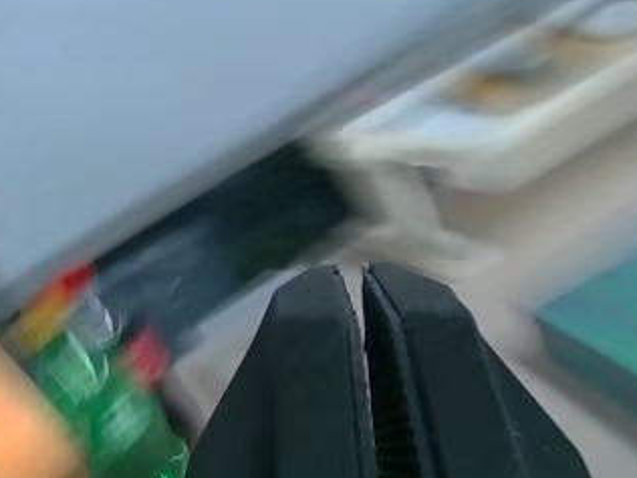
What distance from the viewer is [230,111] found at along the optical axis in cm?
84.8

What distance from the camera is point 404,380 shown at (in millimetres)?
74

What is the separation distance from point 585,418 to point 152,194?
58.3cm

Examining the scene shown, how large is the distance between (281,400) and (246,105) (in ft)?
2.63

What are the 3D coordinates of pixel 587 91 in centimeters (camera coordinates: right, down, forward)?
(17.5, -9.6, 52.5)

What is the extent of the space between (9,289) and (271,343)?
776mm

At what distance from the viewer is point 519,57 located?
2.284 feet

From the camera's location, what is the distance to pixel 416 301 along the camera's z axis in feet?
0.28

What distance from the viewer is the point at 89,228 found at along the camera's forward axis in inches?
32.51

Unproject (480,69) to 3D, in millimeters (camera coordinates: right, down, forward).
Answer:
(142, -150, 706)

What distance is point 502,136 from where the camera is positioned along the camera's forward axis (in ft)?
1.80

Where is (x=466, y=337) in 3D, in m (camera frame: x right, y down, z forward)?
(0.014, 0.010, 0.079)

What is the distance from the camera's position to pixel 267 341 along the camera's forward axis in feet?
0.25

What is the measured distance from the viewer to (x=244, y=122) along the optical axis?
2.804 feet

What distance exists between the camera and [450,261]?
1.776ft

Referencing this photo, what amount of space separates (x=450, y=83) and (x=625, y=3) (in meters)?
0.15
